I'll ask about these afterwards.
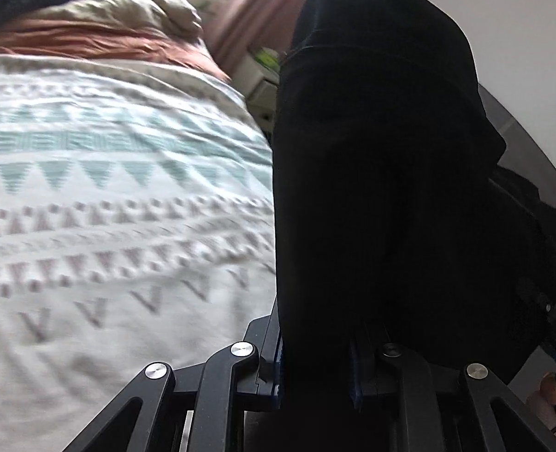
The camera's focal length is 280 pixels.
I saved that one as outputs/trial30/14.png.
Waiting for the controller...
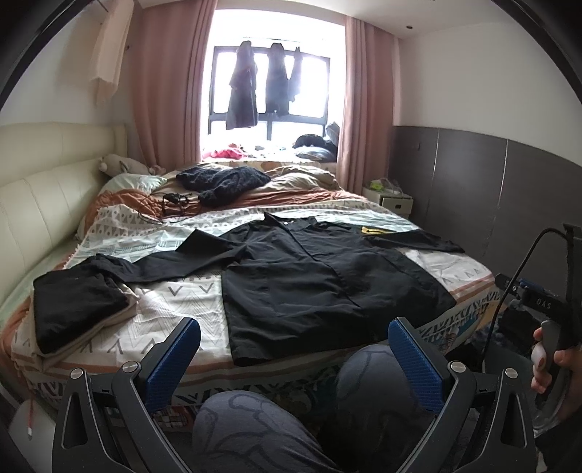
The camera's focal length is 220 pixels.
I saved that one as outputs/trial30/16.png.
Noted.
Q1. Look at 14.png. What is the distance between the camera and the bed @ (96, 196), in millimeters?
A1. around 390 millimeters

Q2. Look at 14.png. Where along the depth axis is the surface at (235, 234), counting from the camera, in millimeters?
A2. around 521 millimeters

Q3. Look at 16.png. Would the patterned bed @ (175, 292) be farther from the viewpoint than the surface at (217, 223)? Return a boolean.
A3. false

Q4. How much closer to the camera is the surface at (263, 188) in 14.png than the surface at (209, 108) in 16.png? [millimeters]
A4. 1601 millimeters

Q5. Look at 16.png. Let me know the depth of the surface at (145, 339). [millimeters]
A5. around 340 millimeters

